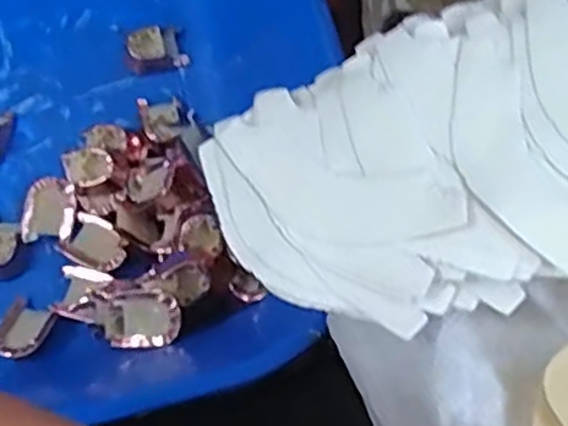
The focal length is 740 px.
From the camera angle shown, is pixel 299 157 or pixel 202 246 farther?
pixel 202 246

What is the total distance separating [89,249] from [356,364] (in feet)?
1.026

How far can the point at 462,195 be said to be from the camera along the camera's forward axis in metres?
0.313

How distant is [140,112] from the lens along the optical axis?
64.8 cm

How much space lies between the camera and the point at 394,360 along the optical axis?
1.135 feet

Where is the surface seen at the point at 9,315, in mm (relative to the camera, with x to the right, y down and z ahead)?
(-222, 83, 610)

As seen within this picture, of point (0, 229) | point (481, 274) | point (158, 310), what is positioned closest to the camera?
point (481, 274)

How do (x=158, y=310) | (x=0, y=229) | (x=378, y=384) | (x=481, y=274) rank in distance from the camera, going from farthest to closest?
(x=0, y=229) > (x=158, y=310) > (x=378, y=384) > (x=481, y=274)

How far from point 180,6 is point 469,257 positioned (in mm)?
466

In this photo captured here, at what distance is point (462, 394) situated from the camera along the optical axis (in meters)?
0.319

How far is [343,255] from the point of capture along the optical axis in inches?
13.00

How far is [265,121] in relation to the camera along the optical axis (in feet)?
1.144

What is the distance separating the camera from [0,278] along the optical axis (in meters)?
0.621

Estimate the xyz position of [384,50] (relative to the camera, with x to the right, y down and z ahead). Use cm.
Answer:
(4.7, -7.5, 34.6)

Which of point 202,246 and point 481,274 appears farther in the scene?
point 202,246

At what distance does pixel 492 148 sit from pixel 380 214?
57mm

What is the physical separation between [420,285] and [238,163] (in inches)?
3.96

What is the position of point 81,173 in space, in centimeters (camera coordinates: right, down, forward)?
(-16.3, -3.2, 60.7)

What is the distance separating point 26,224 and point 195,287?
0.569 feet

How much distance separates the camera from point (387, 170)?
32.8 centimetres

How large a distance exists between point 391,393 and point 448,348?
0.135 feet

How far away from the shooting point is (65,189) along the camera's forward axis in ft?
2.015

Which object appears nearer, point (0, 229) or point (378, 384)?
point (378, 384)
